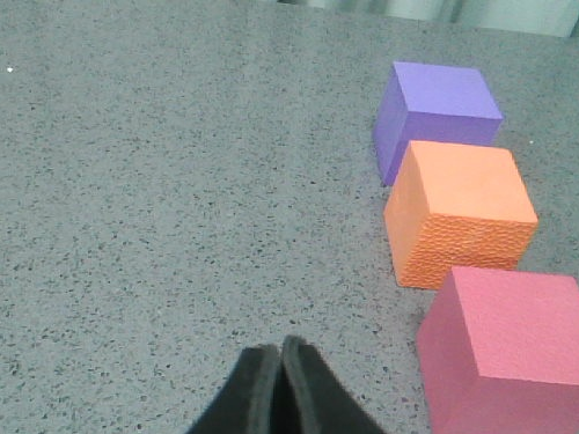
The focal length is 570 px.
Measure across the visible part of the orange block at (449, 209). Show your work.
Actual span ≈ 8.2 cm
Edges: (386, 222), (527, 195)
Span in pixels = √((527 - 386)² + (222 - 195)²) = 144 px
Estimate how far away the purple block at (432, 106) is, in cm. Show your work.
Actual span ≈ 8.0 cm
Edges: (374, 131), (485, 85)
Span in pixels = √((485 - 374)² + (131 - 85)²) = 120 px
Distance from the camera = focal length × actual span / span in pixels = 570 × 8.0 / 120 = 38.0 cm
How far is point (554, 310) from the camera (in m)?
0.251
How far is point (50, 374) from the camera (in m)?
0.267
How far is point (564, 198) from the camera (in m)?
0.405
